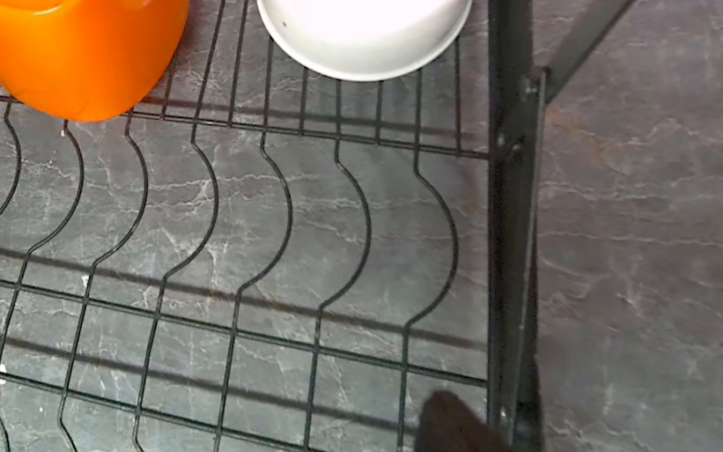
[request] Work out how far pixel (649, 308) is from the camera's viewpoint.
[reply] About 12 in from the camera.
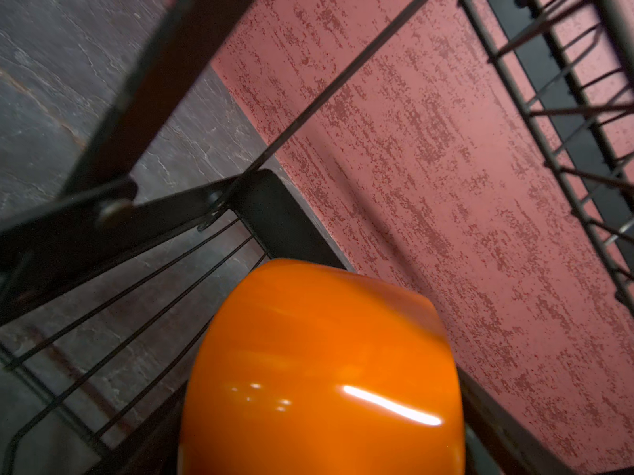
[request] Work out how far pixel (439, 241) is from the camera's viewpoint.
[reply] About 16 in from the camera.
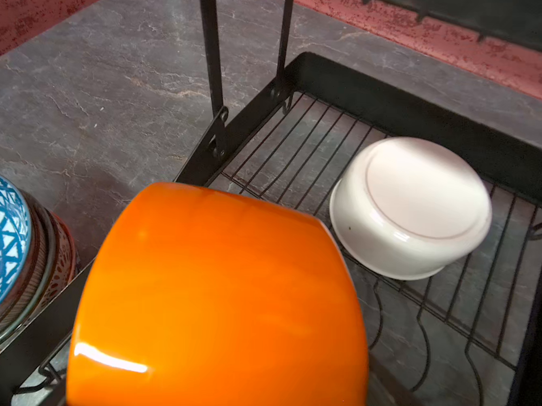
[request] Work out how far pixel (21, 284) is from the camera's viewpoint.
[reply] About 6 in from the camera.
